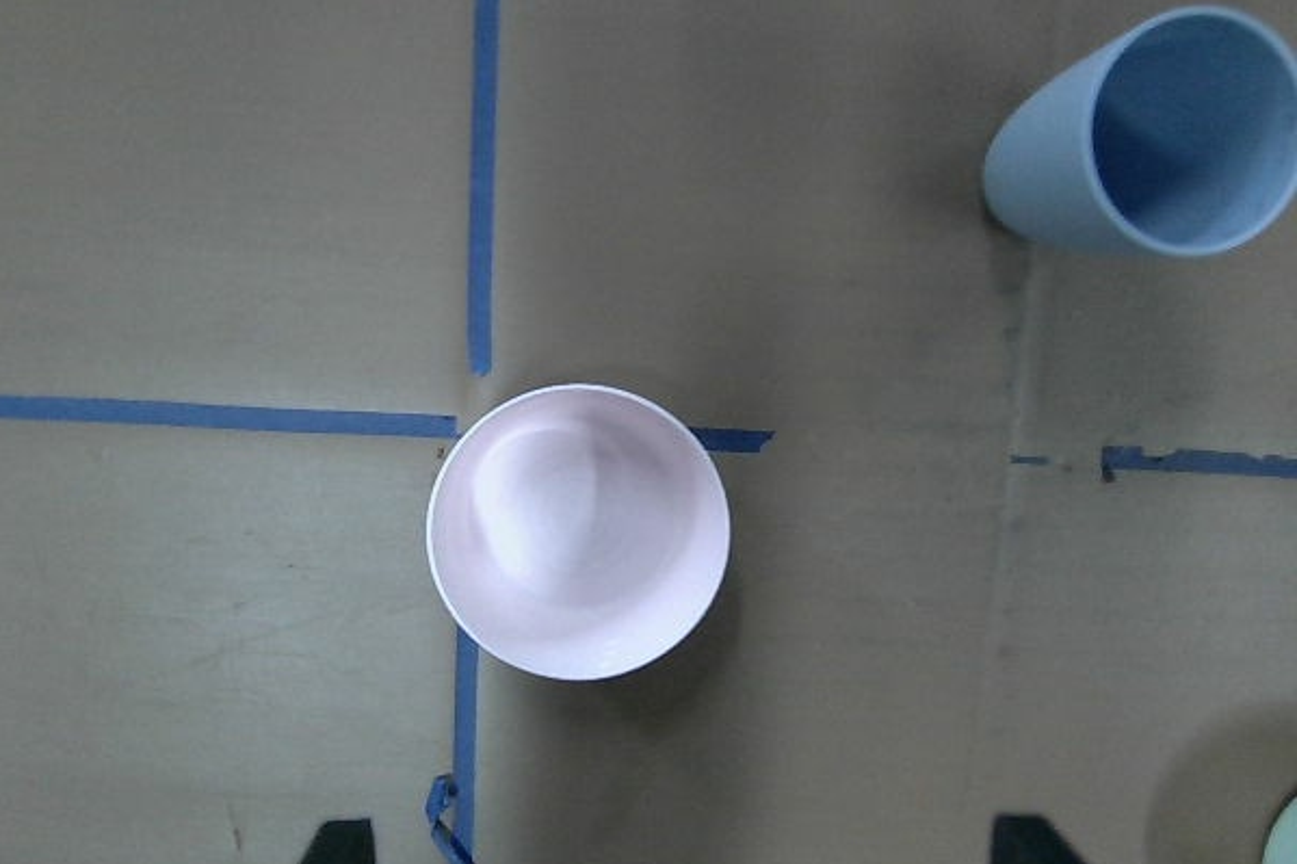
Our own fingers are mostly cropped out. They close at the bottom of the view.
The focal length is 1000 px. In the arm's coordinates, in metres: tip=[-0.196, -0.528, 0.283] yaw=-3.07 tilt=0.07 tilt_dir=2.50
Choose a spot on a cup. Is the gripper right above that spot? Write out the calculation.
Cup: at (1155, 148)
Where the gripper would land: (604, 502)
Error right in the picture ≈ 0.216 m
Error up in the picture ≈ 0.142 m
Picture right, in the arm's axes = (cos(yaw), sin(yaw)) = (cos(-3.07), sin(-3.07)) = (-0.997, -0.072)
Picture up, in the arm's axes = (-sin(yaw), cos(yaw)) = (0.072, -0.997)
Move = error right · picture right + error up · picture up = 0.216 · (-0.997, -0.072) + 0.142 · (0.072, -0.997) = (-0.205, -0.157) m
Goal = tip + move = (-0.196, -0.528) + (-0.205, -0.157) = (-0.401, -0.685) m
Distance to move = √((-0.205)² + (-0.157)²) = 0.258 m
Lined up (within 0.02 m)? 0.258 ≥ 0.02, so no
